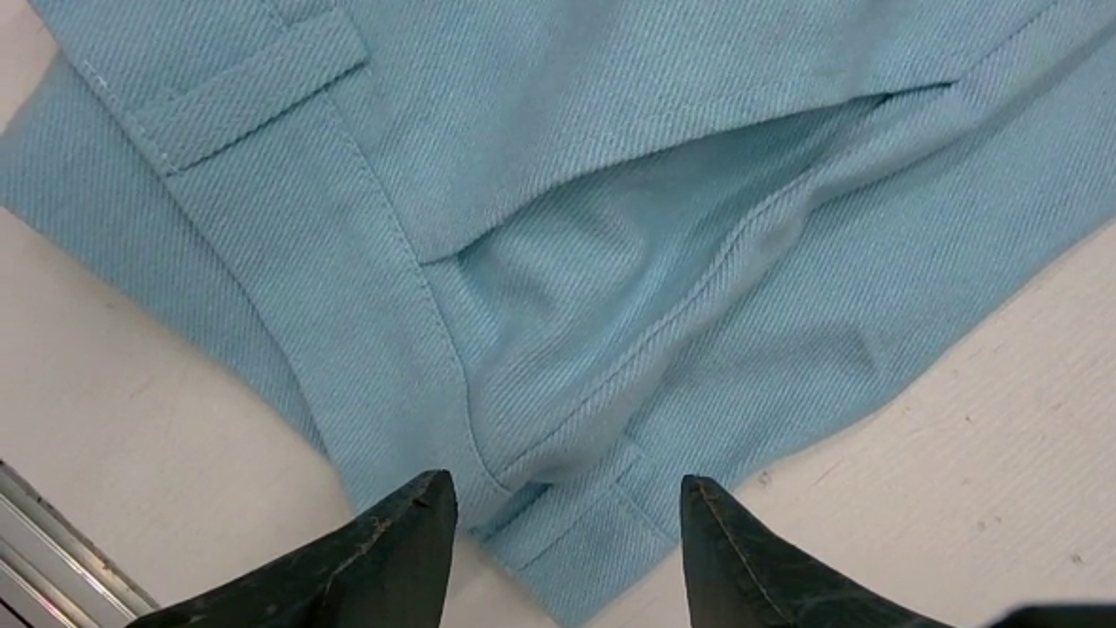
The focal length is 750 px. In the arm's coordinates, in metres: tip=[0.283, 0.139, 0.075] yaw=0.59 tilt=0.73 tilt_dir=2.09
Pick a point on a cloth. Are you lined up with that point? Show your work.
Cloth: pixel (581, 227)
Where the gripper would land if lowered vertically: (560, 459)
Error right in the image ~ 0.005 m
Error up in the image ~ 0.054 m
Image right, in the arm's axes = (cos(yaw), sin(yaw)) = (cos(0.59), sin(0.59)) = (0.831, 0.556)
Image up, in the arm's axes = (-sin(yaw), cos(yaw)) = (-0.556, 0.831)
Move = error right * image right + error up * image up = 0.005 * (0.831, 0.556) + 0.054 * (-0.556, 0.831) = (-0.026, 0.048) m
Goal = tip + move = (0.283, 0.139) + (-0.026, 0.048) = (0.257, 0.187) m
Length of the move = sqrt((-0.026)**2 + 0.048**2) = 0.055 m
Lined up (within 0.02 m)? 0.055 >= 0.02, so no
